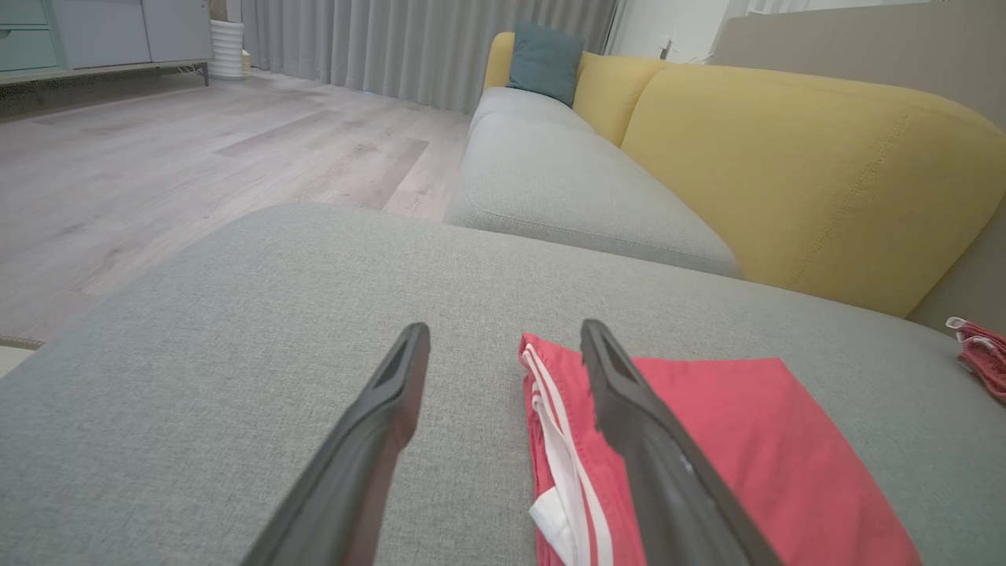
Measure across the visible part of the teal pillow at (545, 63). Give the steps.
True size ≈ 43.4 cm
Edge pixels: (512, 57), (577, 70)
Apparent size = √((577 - 512)² + (70 - 57)²) = 66 px
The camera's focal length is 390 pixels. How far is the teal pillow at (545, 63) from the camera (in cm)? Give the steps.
Distance from the camera = focal length · true size / apparent size = 390 · 43.4 / 66 = 256.5 cm
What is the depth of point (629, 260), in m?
0.506
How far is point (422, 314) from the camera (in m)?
0.302
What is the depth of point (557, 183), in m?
0.755
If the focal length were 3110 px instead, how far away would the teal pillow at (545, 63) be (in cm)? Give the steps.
Distance from the camera = focal length · true size / apparent size = 3110 · 43.4 / 66 = 2045.1 cm
